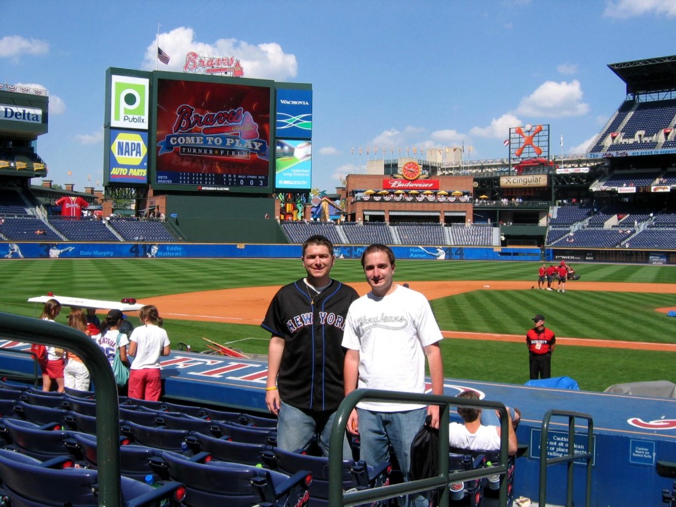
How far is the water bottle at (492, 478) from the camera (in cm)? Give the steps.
Opposite edges: (490, 461), (492, 490)
Actual size ≈ 20.3 cm
Size in pixels = √((492 − 490)² + (490 − 461)²) = 29 px
Focal length ≈ 620 px
Distance = focal length × actual size ÷ size in pixels = 620 × 20.3 ÷ 29 = 434.0 cm
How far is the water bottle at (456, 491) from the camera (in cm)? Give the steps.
Opposite edges: (457, 481), (457, 501)
Actual size ≈ 12.6 cm
Size in pixels = 501 − 481 = 20 px
Distance = focal length × actual size ÷ size in pixels = 620 × 12.6 ÷ 20 = 390.6 cm
